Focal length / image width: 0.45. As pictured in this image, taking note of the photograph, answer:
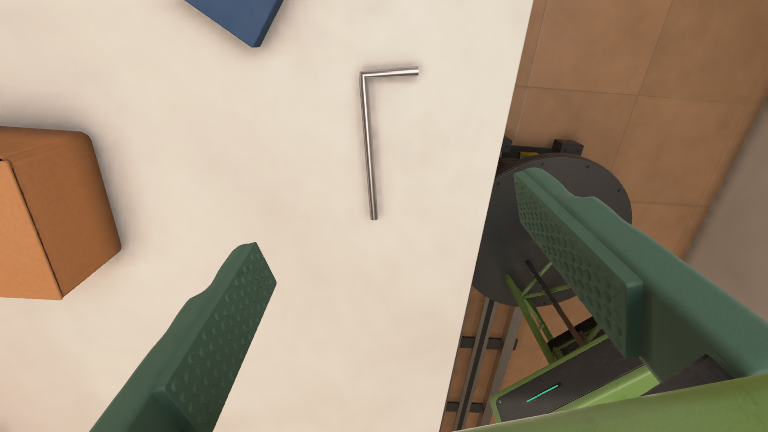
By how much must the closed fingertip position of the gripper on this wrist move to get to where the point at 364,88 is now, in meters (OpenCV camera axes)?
(-0.022, -0.142, 0.236)

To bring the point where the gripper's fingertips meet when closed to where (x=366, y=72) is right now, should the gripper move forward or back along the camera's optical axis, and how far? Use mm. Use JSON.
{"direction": "forward", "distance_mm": 230}

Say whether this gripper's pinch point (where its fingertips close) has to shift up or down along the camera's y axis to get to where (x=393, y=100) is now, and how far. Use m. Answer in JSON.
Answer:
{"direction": "up", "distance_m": 0.134}

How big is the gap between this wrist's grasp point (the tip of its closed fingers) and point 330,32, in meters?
0.30

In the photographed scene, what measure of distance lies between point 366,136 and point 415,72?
0.09 metres

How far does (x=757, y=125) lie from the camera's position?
1.14m

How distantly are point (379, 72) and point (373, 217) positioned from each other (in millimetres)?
168

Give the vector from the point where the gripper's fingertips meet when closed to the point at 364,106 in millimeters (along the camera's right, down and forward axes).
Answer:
(-22, -125, 245)

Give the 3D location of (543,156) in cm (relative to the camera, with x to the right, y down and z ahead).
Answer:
(41.3, -15.4, 93.5)

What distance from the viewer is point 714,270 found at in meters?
1.25

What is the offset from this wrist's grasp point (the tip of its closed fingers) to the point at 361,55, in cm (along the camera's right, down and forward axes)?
(-2.5, -17.4, 23.1)

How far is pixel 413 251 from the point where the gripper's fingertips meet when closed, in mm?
342

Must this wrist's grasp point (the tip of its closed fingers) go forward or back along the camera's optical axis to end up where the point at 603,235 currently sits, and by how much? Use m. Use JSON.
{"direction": "back", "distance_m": 0.059}

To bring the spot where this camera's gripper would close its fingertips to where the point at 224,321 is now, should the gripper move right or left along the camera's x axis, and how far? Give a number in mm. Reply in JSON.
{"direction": "left", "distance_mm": 51}

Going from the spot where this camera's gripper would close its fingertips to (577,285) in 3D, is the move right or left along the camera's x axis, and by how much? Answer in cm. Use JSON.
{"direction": "right", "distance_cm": 5.1}

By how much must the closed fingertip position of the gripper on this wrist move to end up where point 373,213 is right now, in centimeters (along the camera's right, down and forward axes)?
(-1.4, -1.0, 30.1)

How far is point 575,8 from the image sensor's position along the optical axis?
1005 mm

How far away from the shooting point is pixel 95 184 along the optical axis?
0.42m

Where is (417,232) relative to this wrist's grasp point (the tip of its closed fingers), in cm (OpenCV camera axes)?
(4.3, 1.5, 32.4)
